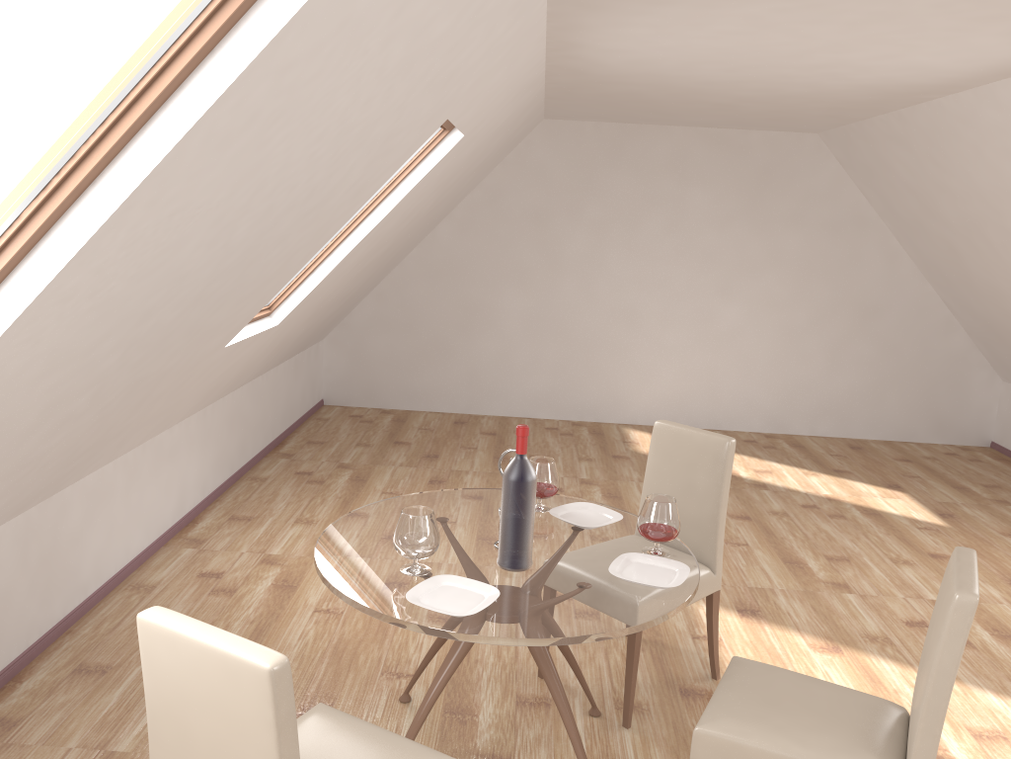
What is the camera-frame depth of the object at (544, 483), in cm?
314.8
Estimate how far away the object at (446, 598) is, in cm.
237.5
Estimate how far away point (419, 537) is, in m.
2.482
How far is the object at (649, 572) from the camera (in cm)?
262.0
